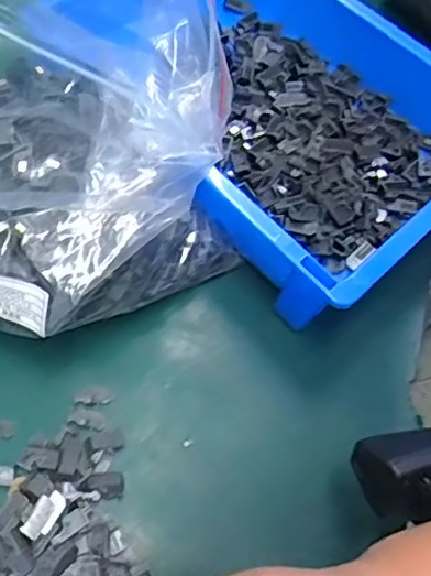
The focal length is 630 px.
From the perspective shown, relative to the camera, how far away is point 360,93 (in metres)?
0.51

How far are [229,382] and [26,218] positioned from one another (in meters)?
0.17

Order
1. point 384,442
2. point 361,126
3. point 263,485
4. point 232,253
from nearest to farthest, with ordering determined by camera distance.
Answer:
1. point 384,442
2. point 263,485
3. point 232,253
4. point 361,126

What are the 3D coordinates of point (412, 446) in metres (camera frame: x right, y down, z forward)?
(0.095, 0.077, 0.332)

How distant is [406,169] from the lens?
1.588 ft

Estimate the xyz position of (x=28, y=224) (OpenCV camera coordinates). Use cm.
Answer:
(-10.2, -3.5, 33.2)

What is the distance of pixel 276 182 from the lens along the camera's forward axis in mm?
442

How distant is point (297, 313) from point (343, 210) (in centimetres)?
7.7

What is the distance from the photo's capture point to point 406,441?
0.34 meters

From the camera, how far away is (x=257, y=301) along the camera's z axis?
0.44 metres

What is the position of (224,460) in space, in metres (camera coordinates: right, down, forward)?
(0.004, 0.101, 0.387)

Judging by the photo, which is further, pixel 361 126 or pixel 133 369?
pixel 361 126

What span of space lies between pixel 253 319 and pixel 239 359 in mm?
32

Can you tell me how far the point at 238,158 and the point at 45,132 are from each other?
15.6 centimetres

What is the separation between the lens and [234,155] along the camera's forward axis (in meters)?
0.46

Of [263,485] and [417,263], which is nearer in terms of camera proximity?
[263,485]

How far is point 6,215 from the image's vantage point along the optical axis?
33.6 cm

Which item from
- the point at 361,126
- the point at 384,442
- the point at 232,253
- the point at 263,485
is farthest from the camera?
the point at 361,126

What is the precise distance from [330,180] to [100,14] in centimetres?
19.5

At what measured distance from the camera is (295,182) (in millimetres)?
441

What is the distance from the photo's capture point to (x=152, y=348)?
41.0 cm

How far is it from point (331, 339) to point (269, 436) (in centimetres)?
8.4

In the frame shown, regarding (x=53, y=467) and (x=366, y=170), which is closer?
(x=53, y=467)
